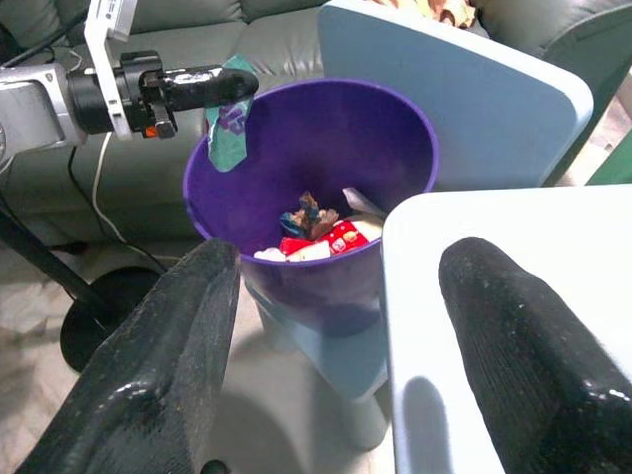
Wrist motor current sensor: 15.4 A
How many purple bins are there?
There is one purple bin.
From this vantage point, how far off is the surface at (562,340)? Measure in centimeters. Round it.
6 cm.
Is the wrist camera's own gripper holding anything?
No, the two black fingers at the bottom are open with nothing between them.
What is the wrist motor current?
15.4 A
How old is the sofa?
Can't tell from the photo.
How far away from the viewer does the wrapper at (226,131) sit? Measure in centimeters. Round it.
36 cm.
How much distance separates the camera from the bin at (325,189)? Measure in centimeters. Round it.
63 cm.
